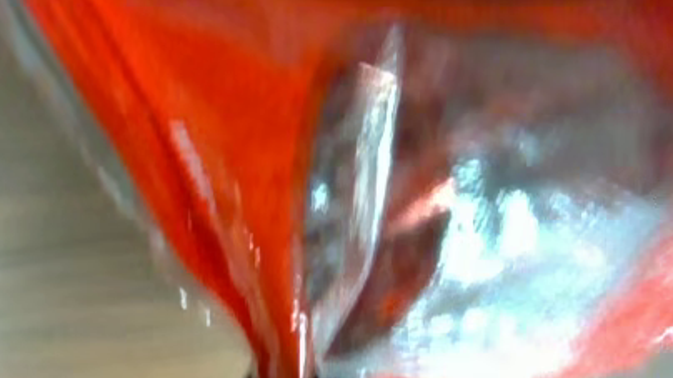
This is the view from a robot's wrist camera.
What's the camera's distance to point (x=15, y=132)? Tell me briefly. Approximately 10.4cm.
Quick one: depth of point (x=0, y=198)? Tell me briefly. Estimated at 10.7cm.
Depth reading at point (x=209, y=375)? Tell me briefly. Roughly 14.1cm from the viewpoint.
